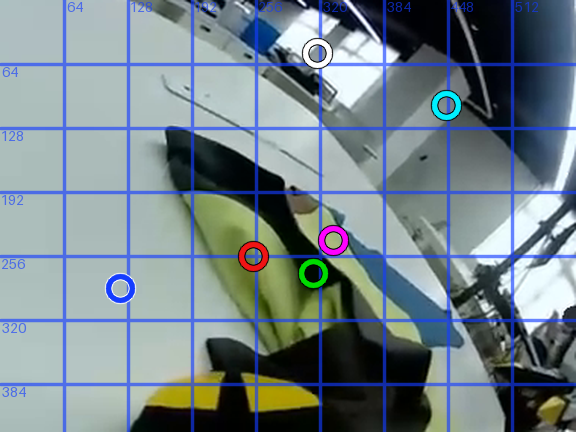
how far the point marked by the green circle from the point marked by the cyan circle 488.6 centimetres
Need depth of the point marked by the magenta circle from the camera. 27.6 centimetres
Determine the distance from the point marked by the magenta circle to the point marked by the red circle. 13.0 centimetres
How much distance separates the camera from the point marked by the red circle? 15.9 centimetres
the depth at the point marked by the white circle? 613.0 centimetres
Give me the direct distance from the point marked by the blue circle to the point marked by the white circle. 697.7 centimetres
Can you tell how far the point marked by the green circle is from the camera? 17.3 centimetres
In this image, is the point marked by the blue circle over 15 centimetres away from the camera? no
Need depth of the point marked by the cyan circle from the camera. 410.7 centimetres
